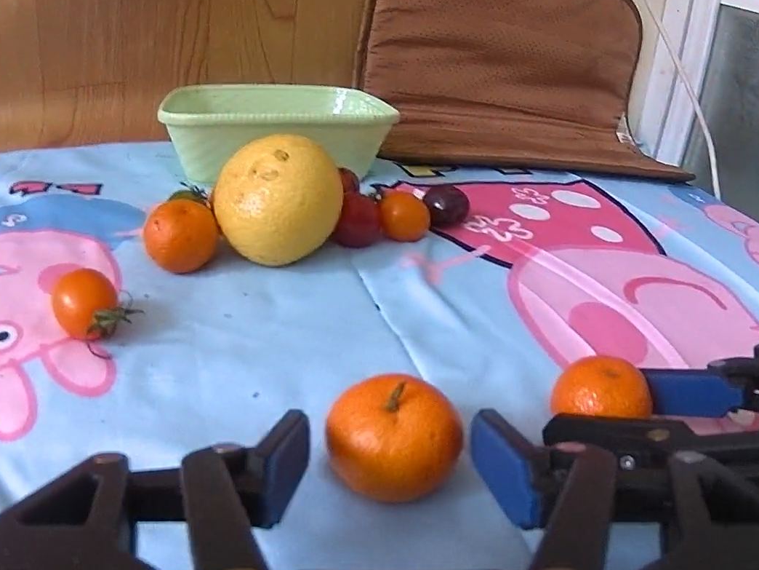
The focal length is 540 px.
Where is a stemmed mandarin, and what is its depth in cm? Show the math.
Position in the image: (395, 437)
Endpoints: (327, 448), (462, 429)
Size in the image = √((462 - 327)² + (448 - 429)²) = 136 px
Real size ≈ 3.8 cm
Distance = focal length · real size / size in the image = 540 · 3.8 / 136 = 15.1 cm
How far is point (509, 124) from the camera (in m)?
0.598
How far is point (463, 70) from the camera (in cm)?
56.9
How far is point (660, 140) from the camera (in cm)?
68.7
